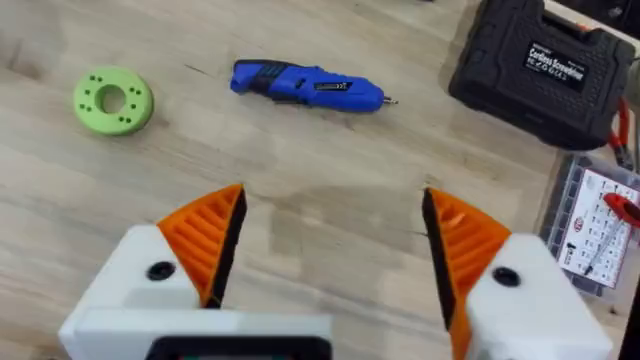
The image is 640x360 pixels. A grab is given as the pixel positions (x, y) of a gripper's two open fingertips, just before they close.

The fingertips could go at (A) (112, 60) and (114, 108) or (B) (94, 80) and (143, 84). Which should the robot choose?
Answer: A

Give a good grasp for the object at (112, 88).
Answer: [[118, 102], [141, 69]]

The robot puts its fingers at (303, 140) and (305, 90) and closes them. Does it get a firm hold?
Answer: No

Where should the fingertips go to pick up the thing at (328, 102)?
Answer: [[304, 114], [311, 62]]

